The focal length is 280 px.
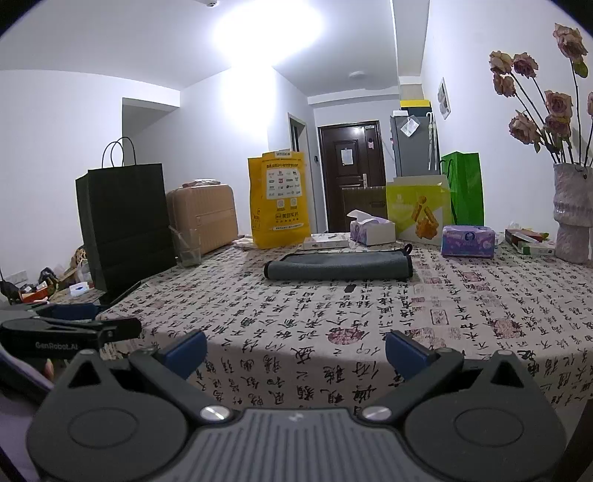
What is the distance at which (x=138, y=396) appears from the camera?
0.055 meters

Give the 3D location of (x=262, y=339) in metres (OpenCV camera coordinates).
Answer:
(-0.045, 0.090, 0.336)

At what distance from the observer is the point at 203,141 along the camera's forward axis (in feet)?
10.636

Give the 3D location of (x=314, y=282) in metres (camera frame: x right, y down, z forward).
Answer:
(0.032, 0.029, 0.529)

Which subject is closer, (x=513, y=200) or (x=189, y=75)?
(x=513, y=200)

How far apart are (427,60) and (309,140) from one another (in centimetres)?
265.9

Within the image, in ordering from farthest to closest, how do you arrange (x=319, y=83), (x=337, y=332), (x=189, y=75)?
(x=319, y=83), (x=189, y=75), (x=337, y=332)

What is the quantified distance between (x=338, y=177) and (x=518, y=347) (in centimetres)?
513.9

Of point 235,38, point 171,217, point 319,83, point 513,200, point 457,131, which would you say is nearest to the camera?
point 171,217

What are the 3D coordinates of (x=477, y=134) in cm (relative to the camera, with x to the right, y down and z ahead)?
(114.7, -85.2, 133.3)

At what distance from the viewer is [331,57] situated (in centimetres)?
287.1

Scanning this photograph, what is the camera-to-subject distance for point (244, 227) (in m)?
3.388

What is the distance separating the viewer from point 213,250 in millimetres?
965

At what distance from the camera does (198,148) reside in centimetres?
329.2

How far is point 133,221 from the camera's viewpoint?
2.134 feet

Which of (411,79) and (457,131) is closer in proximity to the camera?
(457,131)

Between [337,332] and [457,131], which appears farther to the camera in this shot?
[457,131]

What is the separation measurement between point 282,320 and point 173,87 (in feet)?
13.530

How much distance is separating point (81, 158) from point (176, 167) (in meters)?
1.613

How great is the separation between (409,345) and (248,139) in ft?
11.215

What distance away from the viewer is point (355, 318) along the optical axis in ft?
1.200

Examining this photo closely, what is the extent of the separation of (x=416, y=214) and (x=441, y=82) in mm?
2225

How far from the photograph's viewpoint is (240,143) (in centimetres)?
309.9
